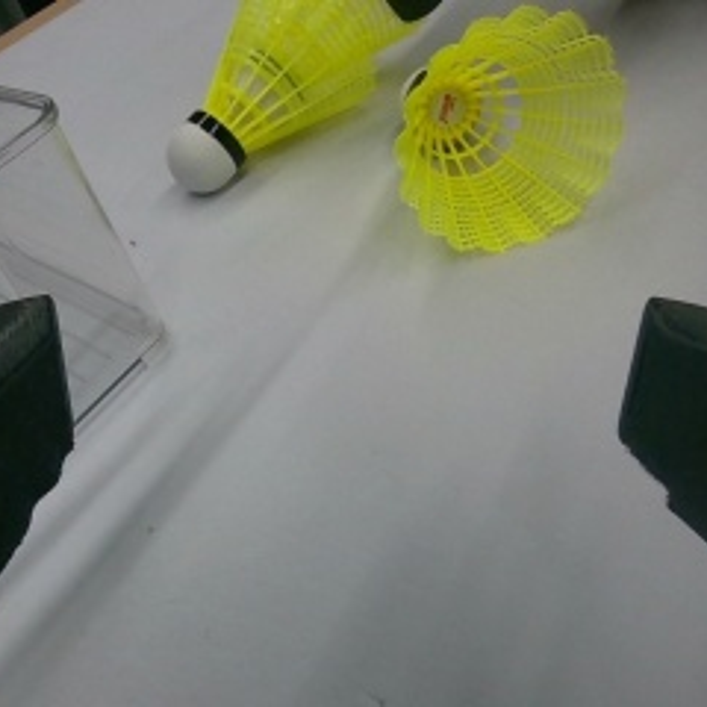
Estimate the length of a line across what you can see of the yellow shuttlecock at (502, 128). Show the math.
Real span ≈ 6.4 cm
Opposite edges: (403, 120), (621, 138)
Span in pixels = √((621 - 403)² + (138 - 120)²) = 219 px
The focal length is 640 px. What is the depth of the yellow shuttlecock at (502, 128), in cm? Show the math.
Distance = focal length · real span / span in pixels = 640 · 6.4 / 219 = 18.7 cm
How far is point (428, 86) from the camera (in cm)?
20.3
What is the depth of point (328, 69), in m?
0.253
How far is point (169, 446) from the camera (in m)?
0.174
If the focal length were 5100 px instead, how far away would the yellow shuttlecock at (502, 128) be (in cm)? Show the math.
Distance = focal length · real span / span in pixels = 5100 · 6.4 / 219 = 149.0 cm
